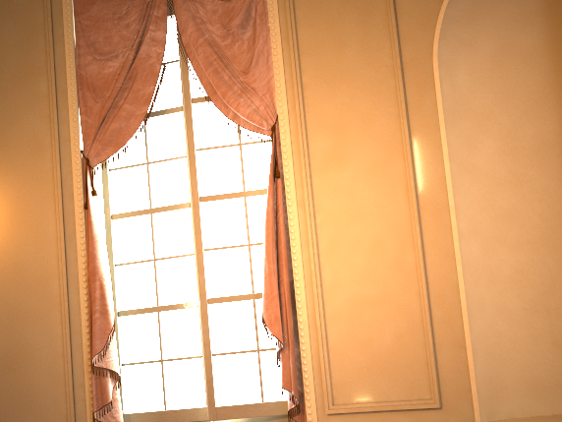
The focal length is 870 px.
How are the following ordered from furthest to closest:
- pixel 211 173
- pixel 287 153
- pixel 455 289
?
pixel 211 173 > pixel 287 153 > pixel 455 289

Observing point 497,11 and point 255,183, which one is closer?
point 497,11

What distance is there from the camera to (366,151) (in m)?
4.70

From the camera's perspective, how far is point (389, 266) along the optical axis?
179 inches

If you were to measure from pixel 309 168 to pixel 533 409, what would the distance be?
1.76m

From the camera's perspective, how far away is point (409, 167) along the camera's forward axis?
14.7 feet

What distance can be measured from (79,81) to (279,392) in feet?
7.57

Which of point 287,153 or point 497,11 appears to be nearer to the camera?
point 497,11

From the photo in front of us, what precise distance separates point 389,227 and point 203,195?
1296 mm

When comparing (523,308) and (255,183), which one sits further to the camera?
(255,183)

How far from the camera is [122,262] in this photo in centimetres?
555

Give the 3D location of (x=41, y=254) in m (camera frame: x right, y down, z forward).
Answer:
(-1.47, 0.27, 5.36)

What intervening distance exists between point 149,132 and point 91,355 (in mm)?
1466

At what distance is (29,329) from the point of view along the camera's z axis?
5278 mm

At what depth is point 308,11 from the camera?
5.02 m

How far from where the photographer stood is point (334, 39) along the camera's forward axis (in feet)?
16.1

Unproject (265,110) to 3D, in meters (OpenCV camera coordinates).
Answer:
(-0.09, -0.58, 5.12)

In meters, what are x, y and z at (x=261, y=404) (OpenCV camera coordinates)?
(-0.11, 1.13, 5.03)

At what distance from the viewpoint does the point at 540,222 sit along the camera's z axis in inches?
171

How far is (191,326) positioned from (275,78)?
158cm

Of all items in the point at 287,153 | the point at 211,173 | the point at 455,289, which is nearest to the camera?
the point at 455,289

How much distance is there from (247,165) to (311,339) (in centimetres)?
118

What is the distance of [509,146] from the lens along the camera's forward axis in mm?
4443
